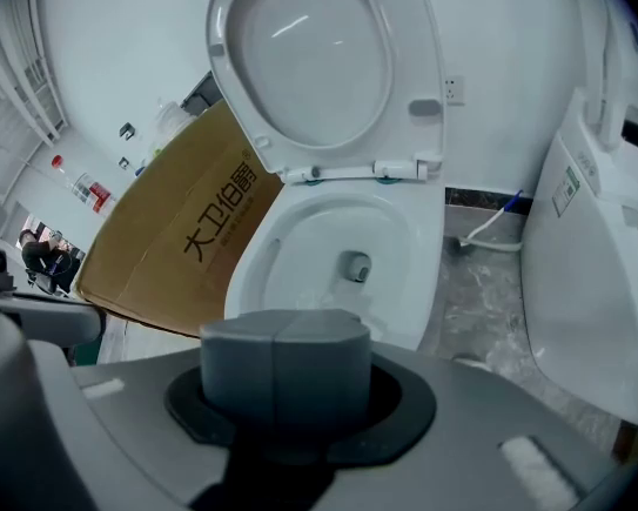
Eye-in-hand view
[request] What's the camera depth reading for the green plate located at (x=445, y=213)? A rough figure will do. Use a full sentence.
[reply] I can't answer that: there isn't a green plate in the photo.
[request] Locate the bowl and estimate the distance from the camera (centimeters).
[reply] (x=430, y=253), 22 cm
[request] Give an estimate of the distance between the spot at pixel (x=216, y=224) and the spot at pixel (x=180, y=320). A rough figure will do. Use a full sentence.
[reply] The direct distance between the spot at pixel (x=216, y=224) and the spot at pixel (x=180, y=320) works out to 30 cm.
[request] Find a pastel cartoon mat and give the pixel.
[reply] No pastel cartoon mat in view, so I can't say.
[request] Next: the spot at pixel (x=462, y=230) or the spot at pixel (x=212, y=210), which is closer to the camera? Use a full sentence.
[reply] When the spot at pixel (x=462, y=230) and the spot at pixel (x=212, y=210) are compared by distance to the camera, the closer is the spot at pixel (x=212, y=210).
